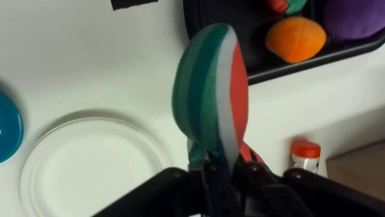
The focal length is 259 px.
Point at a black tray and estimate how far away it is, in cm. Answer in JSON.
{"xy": [198, 13], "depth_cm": 26.8}
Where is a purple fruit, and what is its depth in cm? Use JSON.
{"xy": [359, 15], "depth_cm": 27.1}
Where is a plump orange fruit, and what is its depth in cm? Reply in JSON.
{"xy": [296, 39], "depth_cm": 27.3}
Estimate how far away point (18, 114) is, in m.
0.283
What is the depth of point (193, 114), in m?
0.137
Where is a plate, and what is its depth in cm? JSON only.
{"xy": [94, 173], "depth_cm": 32.1}
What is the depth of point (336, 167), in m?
0.362
